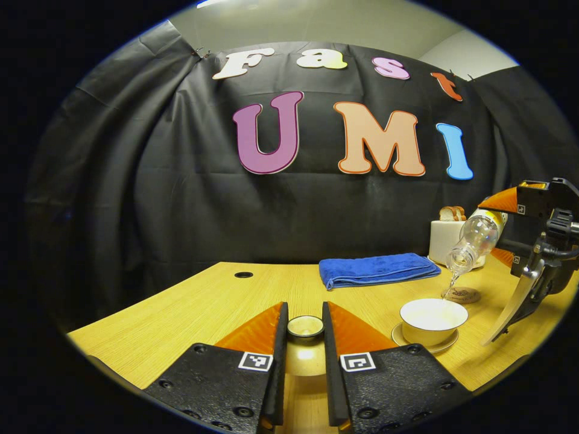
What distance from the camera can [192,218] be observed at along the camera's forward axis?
1.934ft

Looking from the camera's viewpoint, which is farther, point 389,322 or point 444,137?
point 444,137

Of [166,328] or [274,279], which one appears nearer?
[166,328]

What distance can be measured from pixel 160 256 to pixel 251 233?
0.326 metres

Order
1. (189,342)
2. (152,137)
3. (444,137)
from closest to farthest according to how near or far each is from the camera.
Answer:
(189,342), (152,137), (444,137)

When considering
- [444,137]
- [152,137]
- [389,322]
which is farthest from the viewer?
[444,137]

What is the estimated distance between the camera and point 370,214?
1.937 ft

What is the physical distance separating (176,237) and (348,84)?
0.887m

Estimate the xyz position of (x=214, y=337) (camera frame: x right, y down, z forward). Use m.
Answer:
(-0.104, 0.178, 0.194)

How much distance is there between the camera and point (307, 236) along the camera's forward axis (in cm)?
62.4

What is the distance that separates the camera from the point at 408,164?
0.558 m

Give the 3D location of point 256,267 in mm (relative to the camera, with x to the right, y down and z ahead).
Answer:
(-108, 182, 587)

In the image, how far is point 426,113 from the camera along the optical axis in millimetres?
528

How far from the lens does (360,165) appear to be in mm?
568

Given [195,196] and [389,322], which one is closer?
[389,322]

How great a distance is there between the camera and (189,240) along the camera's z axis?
57.5 cm

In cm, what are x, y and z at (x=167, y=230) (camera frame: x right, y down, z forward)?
(-38.7, 4.6, 52.1)

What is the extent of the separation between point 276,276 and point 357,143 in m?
0.525

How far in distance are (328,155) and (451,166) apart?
49.7cm

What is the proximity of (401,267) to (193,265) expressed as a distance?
64.5cm

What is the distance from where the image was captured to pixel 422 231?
0.565 meters

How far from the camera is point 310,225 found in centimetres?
61.9

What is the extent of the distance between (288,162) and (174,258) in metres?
0.497
